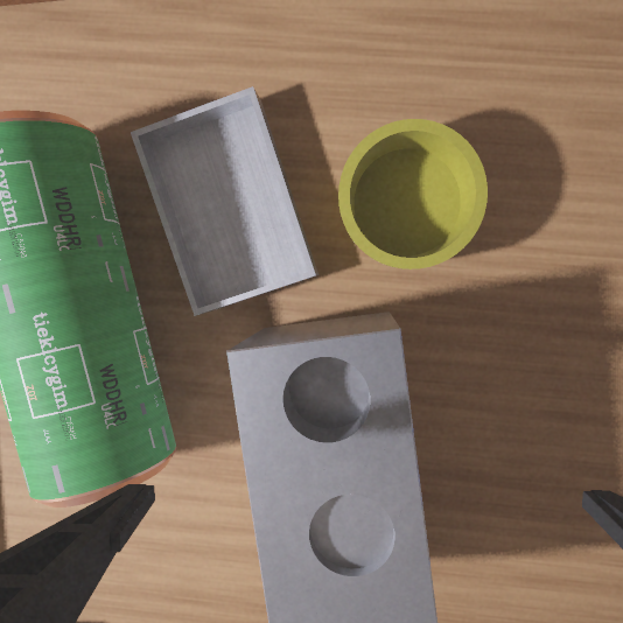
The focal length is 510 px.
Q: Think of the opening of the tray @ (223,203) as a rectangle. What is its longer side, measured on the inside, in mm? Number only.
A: 71
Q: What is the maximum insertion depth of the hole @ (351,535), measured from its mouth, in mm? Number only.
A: 4
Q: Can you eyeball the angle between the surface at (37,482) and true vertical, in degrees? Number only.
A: 65
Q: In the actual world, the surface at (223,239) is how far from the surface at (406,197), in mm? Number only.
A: 77
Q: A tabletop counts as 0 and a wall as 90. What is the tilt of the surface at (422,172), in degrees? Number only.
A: 0
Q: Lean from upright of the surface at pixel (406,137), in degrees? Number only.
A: 2
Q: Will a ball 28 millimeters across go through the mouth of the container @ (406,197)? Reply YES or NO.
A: YES.
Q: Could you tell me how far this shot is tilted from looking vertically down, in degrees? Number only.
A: 7
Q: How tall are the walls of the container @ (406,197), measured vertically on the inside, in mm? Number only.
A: 21
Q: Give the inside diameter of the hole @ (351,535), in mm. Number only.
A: 26
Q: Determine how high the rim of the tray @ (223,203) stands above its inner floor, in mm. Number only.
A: 12
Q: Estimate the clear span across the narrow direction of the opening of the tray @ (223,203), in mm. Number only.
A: 46
